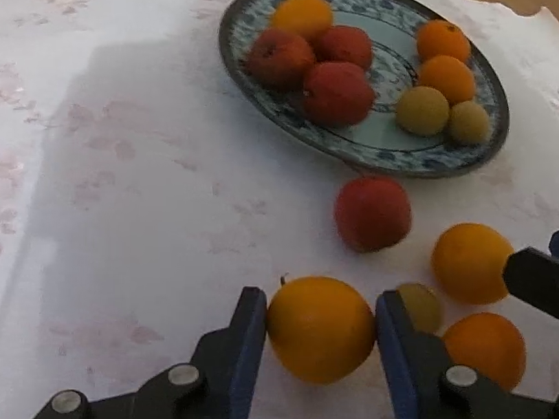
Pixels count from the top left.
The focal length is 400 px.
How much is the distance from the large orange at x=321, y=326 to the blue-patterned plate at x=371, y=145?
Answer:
10.6 cm
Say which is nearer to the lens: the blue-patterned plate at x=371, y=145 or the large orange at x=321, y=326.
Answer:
The large orange
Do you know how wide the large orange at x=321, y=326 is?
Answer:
3.2 cm
